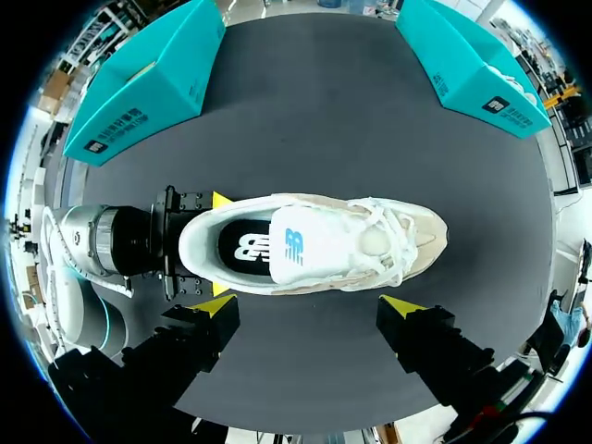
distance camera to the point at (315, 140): 10 in.
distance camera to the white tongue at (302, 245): 6 in.
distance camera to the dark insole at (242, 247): 8 in.
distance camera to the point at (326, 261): 6 in.
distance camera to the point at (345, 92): 10 in.
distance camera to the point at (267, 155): 10 in.
